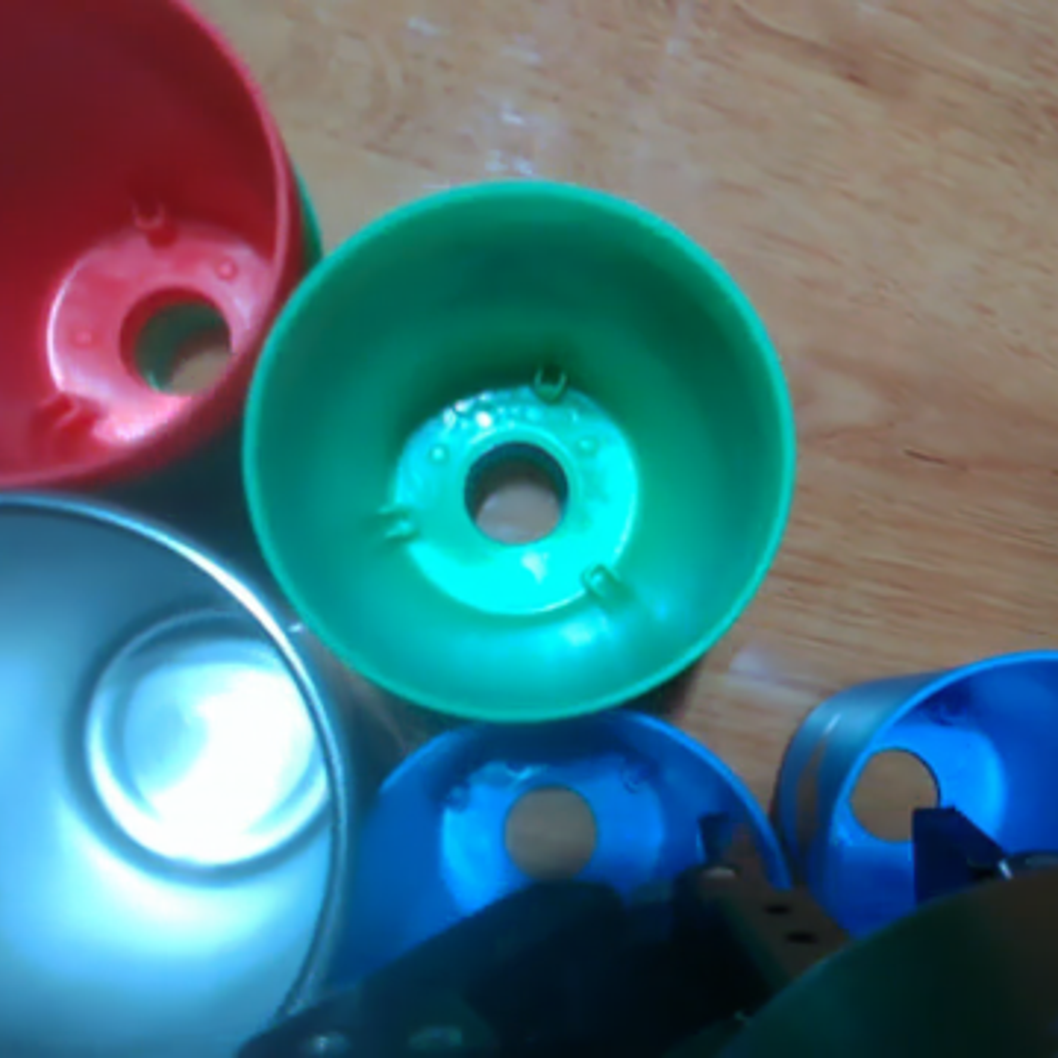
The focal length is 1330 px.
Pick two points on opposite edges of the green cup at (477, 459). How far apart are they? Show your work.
Actual size: about 7.6 cm
Opposite edges: (249, 506), (785, 398)
Size in pixels = sqrt((785 - 249)^2 + (506 - 398)^2) = 547 px
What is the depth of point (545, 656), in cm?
24.9
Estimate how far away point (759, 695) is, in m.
0.313
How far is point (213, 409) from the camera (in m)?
0.188
